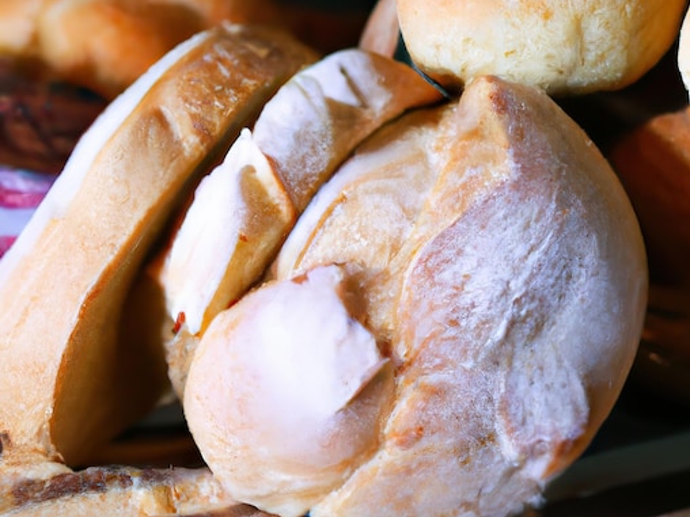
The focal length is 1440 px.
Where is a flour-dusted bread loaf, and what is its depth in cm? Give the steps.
Pixel: (432, 326)
Edge pixels: (249, 501), (603, 159)
Span in pixels = √((603 - 249)² + (501 - 159)²) = 492 px
True span ≈ 14.0 cm
Distance from the camera = focal length · true span / span in pixels = 1440 · 14.0 / 492 = 41.0 cm
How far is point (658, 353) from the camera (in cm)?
50.2
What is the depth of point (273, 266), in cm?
42.5
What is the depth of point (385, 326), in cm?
41.0
